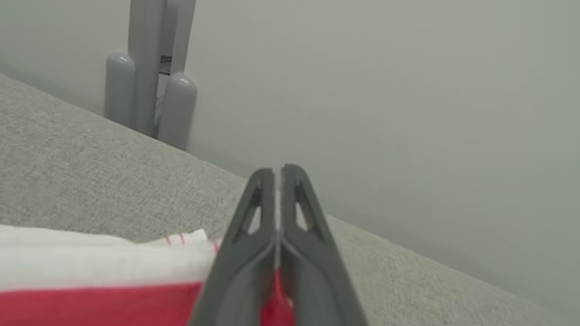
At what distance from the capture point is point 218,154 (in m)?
0.544

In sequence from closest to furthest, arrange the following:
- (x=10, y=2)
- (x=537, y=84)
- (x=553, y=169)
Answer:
(x=537, y=84)
(x=553, y=169)
(x=10, y=2)

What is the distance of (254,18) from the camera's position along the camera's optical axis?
41.2cm

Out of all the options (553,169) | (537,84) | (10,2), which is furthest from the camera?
(10,2)

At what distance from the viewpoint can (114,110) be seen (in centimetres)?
52.7

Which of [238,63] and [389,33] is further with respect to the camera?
[238,63]

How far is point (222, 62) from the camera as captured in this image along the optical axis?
458 mm

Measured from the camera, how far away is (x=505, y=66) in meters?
0.367

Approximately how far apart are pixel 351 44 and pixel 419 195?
7.58 inches

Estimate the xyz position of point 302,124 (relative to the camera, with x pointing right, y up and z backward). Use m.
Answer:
(0.014, 0.044, -0.473)

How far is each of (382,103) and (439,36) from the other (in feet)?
0.292

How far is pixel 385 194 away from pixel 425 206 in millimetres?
45

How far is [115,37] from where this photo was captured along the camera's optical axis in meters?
0.470

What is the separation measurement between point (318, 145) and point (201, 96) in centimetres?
15.5

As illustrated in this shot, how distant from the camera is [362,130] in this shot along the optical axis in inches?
17.84

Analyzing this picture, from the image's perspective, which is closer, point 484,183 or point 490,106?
point 490,106

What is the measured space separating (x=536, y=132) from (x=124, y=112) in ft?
1.535

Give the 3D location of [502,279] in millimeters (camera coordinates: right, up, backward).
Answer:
(248, -136, -515)

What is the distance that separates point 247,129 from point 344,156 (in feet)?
0.400

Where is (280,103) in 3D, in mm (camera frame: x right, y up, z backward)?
(-12, 67, -466)

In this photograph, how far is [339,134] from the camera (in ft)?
1.528

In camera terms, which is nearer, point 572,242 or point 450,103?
point 450,103

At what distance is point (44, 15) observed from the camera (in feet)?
1.535
